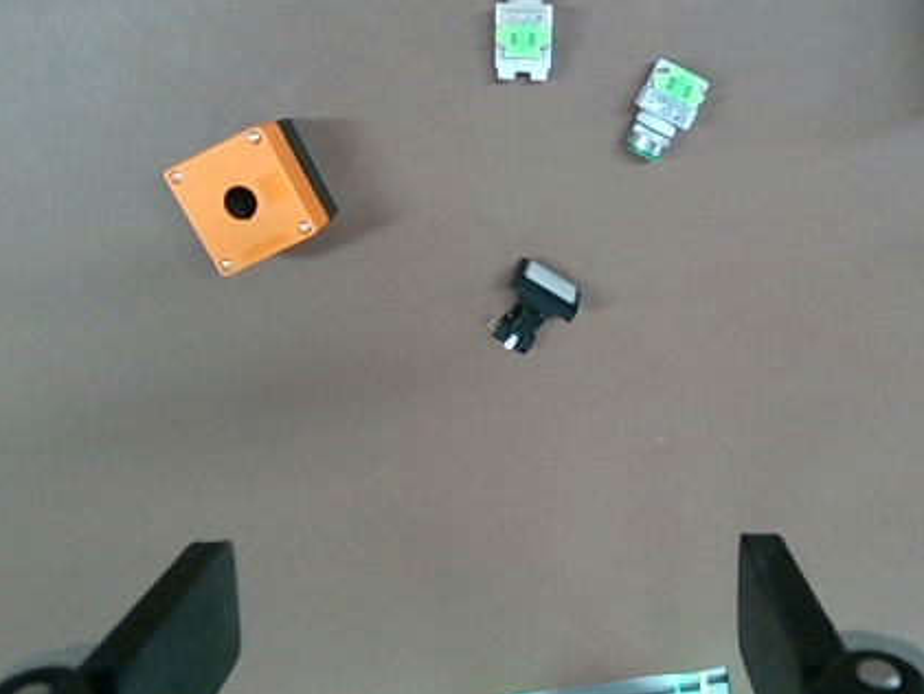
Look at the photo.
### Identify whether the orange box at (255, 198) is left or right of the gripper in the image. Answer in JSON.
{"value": "left"}

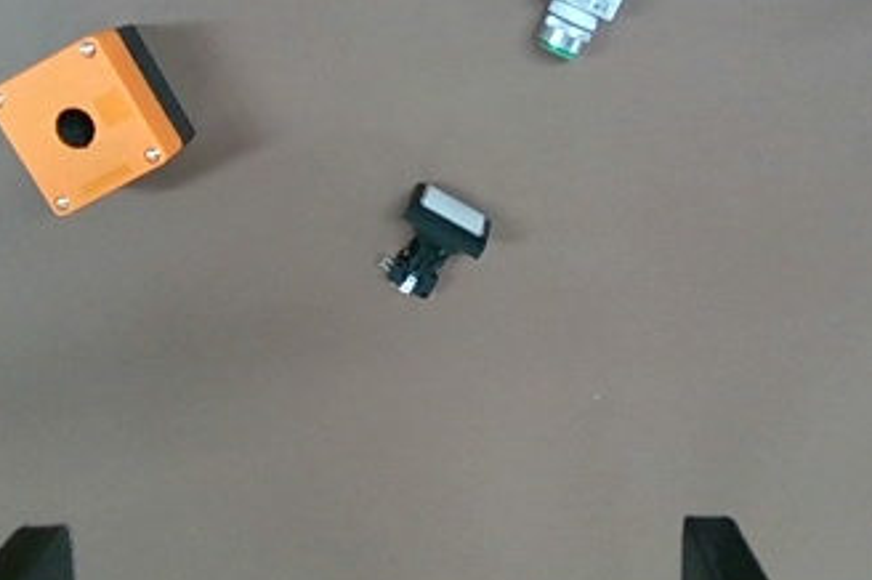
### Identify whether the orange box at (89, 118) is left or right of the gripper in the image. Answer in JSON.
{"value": "left"}

